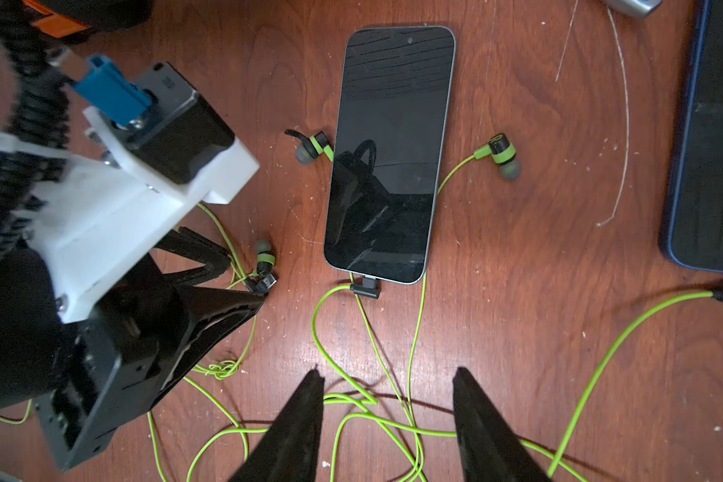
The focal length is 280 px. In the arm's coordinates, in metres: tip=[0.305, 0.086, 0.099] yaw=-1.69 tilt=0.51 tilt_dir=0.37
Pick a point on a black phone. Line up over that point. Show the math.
Black phone: at (399, 60)
Spot straight below the gripper: (427, 307)
Gap right in the image ≈ -0.017 m
Gap up in the image ≈ 0.144 m
Image right, in the arm's axes = (cos(yaw), sin(yaw)) = (cos(-1.69), sin(-1.69)) = (-0.119, -0.993)
Image up, in the arm's axes = (-sin(yaw), cos(yaw)) = (0.993, -0.119)
Move = gap right × image right + gap up × image up = -0.017 × (-0.119, -0.993) + 0.144 × (0.993, -0.119) = (0.145, 0.000) m
New position = tip + move = (0.305, 0.086) + (0.145, 0.000) = (0.450, 0.086) m
Distance to move = √(0.145² + 0.000²) = 0.145 m
Lined up before moving (within 0.02 m)? 0.145 ≥ 0.02, so no
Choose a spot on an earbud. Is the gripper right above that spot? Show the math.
Earbud: at (500, 148)
Spot straight below the gripper: (427, 307)
Gap right in the image ≈ 0.042 m
Gap up in the image ≈ 0.090 m
Image right, in the arm's axes = (cos(yaw), sin(yaw)) = (cos(-1.69), sin(-1.69)) = (-0.119, -0.993)
Image up, in the arm's axes = (-sin(yaw), cos(yaw)) = (0.993, -0.119)
Move = gap right × image right + gap up × image up = 0.042 × (-0.119, -0.993) + 0.090 × (0.993, -0.119) = (0.084, -0.052) m
New position = tip + move = (0.305, 0.086) + (0.084, -0.052) = (0.389, 0.034) m
Distance to move = √(0.084² + (-0.052)²) = 0.099 m
Lined up (within 0.02 m)? 0.099 ≥ 0.02, so no
